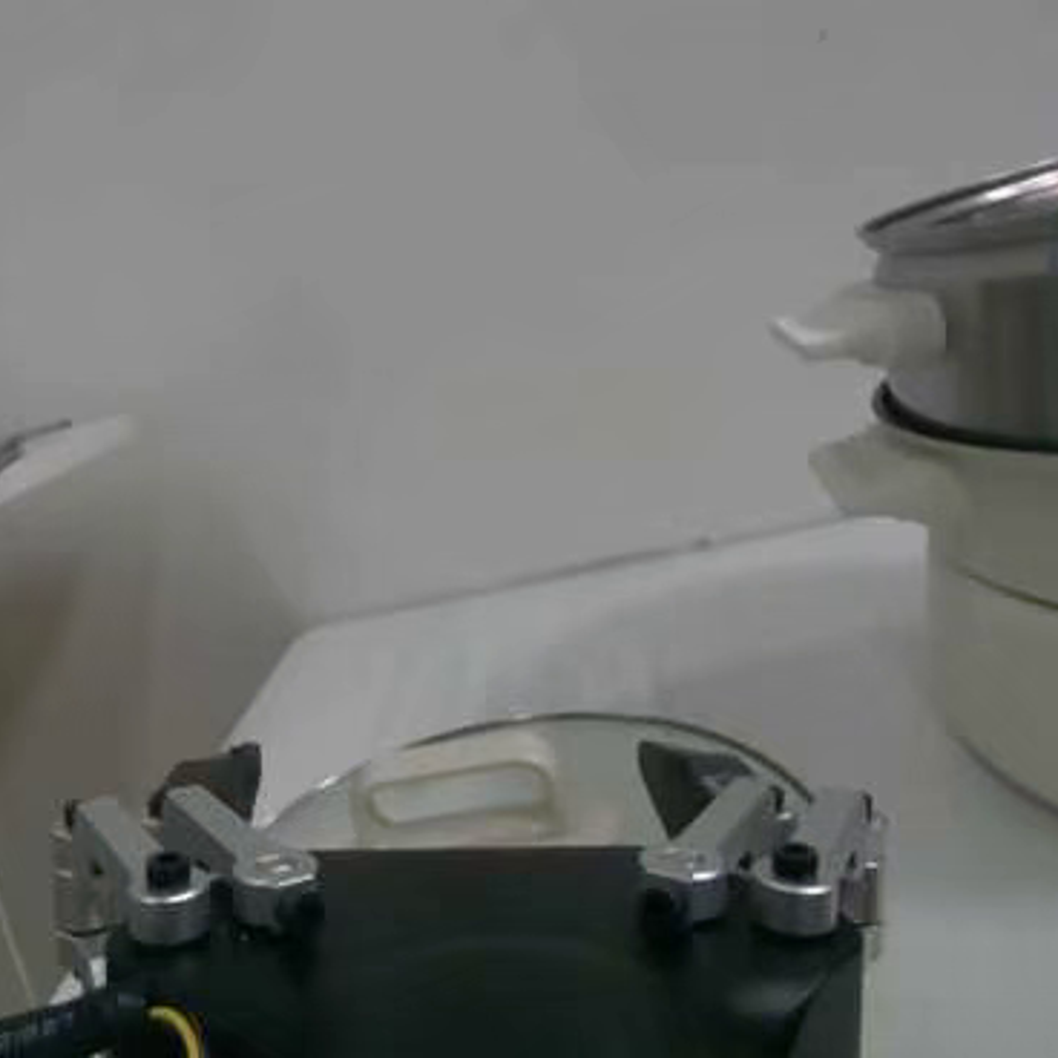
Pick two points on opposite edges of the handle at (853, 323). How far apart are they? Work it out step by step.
True size ≈ 5.9 cm
Edge pixels: (787, 316), (944, 333)
Apparent size = √((944 - 787)² + (333 - 316)²) = 158 px
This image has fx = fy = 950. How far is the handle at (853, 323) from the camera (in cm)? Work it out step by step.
Distance from the camera = focal length · true size / apparent size = 950 · 5.9 / 158 = 35.5 cm
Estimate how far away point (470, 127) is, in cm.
65.0
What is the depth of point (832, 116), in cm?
61.0
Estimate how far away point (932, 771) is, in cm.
39.0
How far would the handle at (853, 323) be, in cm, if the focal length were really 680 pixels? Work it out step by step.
Distance from the camera = focal length · true size / apparent size = 680 · 5.9 / 158 = 25.4 cm
